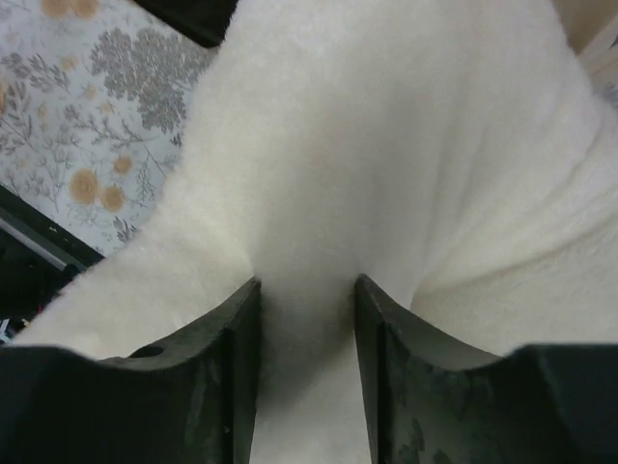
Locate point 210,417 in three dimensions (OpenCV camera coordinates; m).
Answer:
(-0.019, 0.033, 0.068)

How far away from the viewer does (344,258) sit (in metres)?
0.149

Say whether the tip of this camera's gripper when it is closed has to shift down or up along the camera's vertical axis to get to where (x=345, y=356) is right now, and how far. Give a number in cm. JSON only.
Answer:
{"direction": "down", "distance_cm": 2.9}

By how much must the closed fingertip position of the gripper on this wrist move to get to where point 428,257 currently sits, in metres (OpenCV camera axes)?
(0.058, -0.009, 0.035)

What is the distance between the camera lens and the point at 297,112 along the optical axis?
0.141m

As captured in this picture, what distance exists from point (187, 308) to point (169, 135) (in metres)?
0.304

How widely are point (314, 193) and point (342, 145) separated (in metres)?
0.022

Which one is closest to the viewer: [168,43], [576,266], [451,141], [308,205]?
[308,205]

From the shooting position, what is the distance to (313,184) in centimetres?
14.3

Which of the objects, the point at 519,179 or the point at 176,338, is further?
the point at 519,179

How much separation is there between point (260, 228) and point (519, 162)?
137mm

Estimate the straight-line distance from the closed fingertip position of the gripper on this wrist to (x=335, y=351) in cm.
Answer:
2.8

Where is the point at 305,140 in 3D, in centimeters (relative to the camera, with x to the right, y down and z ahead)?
(-0.3, -3.6, 14.2)

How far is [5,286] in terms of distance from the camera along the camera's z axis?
0.383m

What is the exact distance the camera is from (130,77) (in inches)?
15.96

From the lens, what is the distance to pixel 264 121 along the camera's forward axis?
14.0 centimetres

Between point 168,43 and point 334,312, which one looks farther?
point 168,43

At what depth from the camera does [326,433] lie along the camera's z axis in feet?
0.503

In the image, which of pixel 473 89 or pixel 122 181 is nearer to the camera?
pixel 473 89

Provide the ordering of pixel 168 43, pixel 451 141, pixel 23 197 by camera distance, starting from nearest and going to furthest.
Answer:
pixel 451 141 < pixel 168 43 < pixel 23 197

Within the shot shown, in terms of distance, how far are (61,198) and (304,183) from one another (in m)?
0.406

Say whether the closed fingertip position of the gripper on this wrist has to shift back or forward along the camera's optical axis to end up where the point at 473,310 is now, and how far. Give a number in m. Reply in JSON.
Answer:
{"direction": "forward", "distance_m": 0.049}

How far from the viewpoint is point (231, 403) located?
0.082 metres

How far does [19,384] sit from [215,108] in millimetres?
129

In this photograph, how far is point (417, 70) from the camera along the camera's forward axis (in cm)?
15.6

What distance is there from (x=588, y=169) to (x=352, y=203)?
0.134 m

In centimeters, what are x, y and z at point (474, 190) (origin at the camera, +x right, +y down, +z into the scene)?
(7.9, -2.2, 18.5)
